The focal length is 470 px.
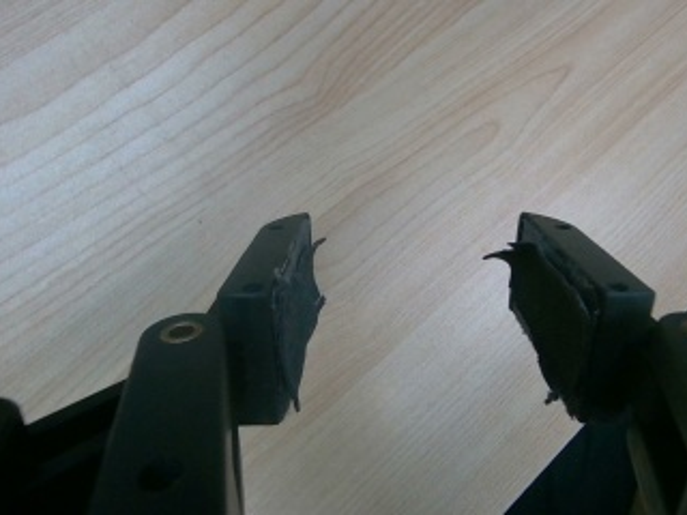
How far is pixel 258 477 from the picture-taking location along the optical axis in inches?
7.05

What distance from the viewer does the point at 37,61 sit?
0.18 m

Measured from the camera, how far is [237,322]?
81 mm

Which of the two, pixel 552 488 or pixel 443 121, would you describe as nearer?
pixel 443 121

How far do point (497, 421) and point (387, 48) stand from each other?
0.550ft

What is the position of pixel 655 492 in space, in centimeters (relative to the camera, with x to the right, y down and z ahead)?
(4.6, 3.5, 6.4)

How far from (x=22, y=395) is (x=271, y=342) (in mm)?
139

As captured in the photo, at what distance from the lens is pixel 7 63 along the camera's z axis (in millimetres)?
183

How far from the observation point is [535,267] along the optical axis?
9.6 cm

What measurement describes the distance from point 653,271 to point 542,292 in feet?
0.51

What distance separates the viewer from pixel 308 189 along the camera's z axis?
0.19 meters

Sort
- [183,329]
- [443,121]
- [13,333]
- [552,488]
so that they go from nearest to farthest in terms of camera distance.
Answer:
[183,329], [13,333], [443,121], [552,488]

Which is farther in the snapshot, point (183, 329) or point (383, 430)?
point (383, 430)

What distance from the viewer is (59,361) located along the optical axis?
175 millimetres

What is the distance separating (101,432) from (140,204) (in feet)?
0.41

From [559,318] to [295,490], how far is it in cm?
13.7

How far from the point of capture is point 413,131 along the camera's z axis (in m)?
0.20

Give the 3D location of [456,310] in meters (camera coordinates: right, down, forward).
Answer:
(0.048, 0.022, 0.195)

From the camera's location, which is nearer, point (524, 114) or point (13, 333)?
point (13, 333)

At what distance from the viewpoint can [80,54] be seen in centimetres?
18.6

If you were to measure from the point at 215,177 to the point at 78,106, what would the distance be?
5.7 centimetres

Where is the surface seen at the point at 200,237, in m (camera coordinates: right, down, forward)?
(-0.054, -0.008, 0.185)

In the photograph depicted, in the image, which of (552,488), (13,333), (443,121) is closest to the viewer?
(13,333)
